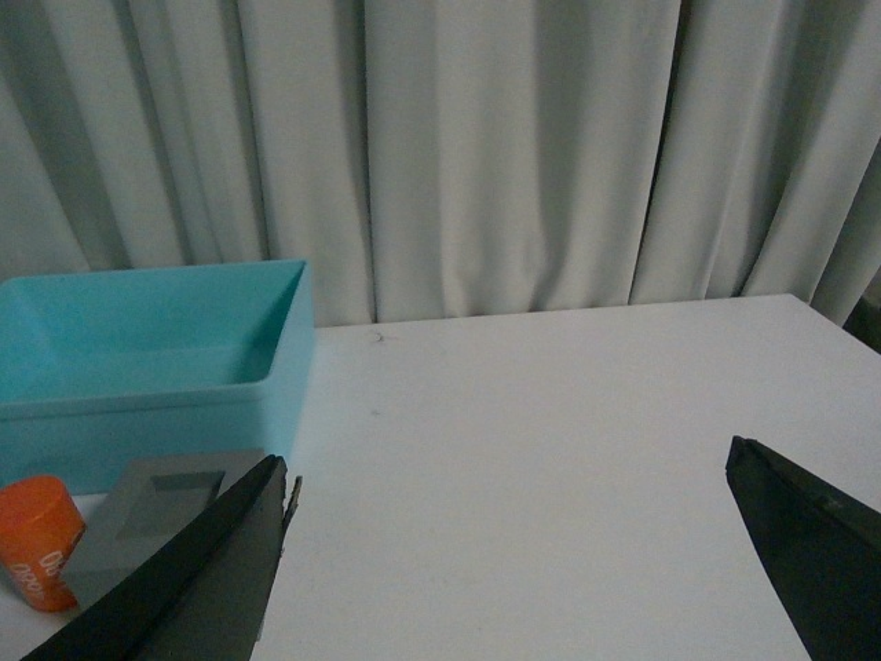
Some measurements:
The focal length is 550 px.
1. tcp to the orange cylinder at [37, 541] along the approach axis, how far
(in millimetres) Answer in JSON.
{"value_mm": 151}
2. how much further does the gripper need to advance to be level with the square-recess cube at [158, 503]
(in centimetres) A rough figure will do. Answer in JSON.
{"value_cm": 18}
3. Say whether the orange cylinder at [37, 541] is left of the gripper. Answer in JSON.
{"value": true}
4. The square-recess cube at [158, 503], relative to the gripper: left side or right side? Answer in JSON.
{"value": "left"}
